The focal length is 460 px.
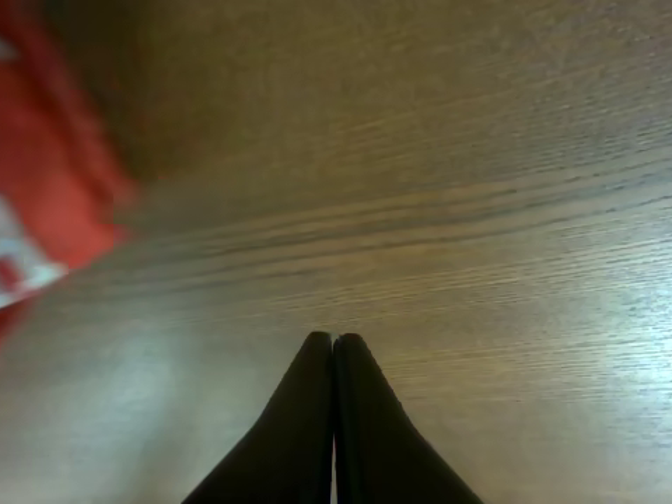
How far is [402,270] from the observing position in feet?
0.84

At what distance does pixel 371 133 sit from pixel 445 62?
0.158 ft

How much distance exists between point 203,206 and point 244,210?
0.03 metres

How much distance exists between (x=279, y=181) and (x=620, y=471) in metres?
0.27

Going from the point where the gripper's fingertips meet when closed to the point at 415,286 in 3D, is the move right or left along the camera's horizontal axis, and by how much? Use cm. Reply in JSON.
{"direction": "right", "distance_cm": 4.6}

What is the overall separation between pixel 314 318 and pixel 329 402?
20.5cm

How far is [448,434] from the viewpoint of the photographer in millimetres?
292

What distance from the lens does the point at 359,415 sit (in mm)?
62

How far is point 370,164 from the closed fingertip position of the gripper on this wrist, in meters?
0.17

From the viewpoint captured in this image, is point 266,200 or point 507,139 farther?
point 266,200

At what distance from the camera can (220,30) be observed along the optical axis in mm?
229

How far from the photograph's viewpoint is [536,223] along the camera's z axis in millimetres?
231

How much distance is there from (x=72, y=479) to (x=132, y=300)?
214mm

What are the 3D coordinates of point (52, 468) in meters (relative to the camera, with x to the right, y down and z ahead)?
(-0.250, 0.191, 0.397)

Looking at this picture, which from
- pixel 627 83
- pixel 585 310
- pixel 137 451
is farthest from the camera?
pixel 137 451

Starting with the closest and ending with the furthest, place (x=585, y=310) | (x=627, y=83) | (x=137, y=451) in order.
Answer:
(x=627, y=83)
(x=585, y=310)
(x=137, y=451)

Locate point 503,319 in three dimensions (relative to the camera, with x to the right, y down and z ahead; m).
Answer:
(0.094, 0.038, 0.255)

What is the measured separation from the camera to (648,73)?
0.647ft

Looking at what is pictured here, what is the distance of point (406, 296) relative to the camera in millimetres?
262

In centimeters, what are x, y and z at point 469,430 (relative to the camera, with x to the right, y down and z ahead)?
(8.4, 11.3, 28.7)

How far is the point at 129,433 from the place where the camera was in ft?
1.17

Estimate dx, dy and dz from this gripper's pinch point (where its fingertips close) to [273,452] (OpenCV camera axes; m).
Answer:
(-0.007, -0.011, -0.041)

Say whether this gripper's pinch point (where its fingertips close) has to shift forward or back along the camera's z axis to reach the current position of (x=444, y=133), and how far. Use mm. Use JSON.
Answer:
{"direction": "forward", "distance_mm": 130}

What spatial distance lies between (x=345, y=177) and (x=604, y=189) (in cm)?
12.7

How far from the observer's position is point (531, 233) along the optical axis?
0.23 m

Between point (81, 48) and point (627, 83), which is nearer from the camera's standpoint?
point (627, 83)
